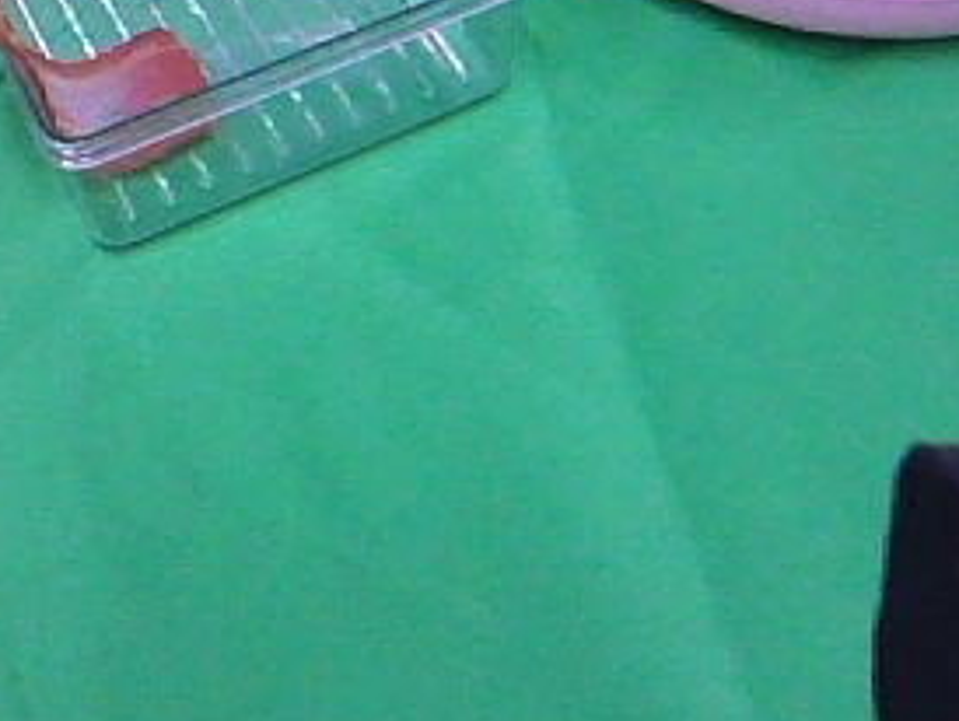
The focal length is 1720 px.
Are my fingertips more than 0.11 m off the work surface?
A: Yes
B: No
A
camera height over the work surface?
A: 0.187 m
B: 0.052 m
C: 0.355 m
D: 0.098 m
C
